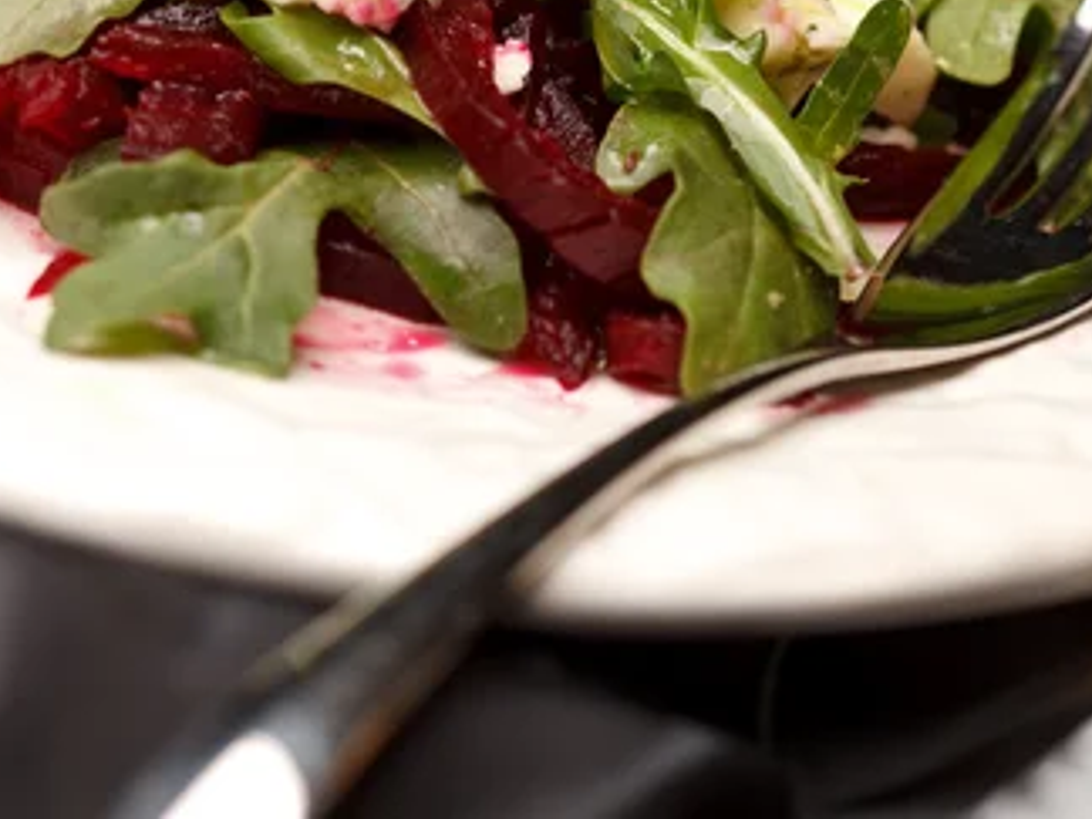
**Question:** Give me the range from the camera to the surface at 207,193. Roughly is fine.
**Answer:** 409 mm.

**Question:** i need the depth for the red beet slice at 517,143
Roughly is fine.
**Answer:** 417 mm.

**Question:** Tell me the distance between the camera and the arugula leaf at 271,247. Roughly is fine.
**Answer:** 405 mm.

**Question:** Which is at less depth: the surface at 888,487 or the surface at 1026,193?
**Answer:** The surface at 888,487.

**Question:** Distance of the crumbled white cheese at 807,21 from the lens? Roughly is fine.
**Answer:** 447 mm.

